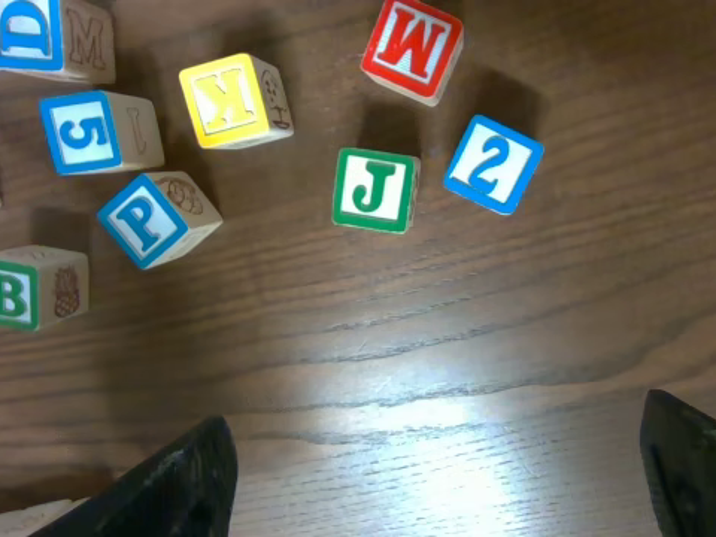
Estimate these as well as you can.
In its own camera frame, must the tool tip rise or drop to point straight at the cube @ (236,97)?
up
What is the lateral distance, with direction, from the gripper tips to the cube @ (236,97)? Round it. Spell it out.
seven centimetres to the left
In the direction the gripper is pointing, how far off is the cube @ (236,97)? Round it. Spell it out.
twelve centimetres
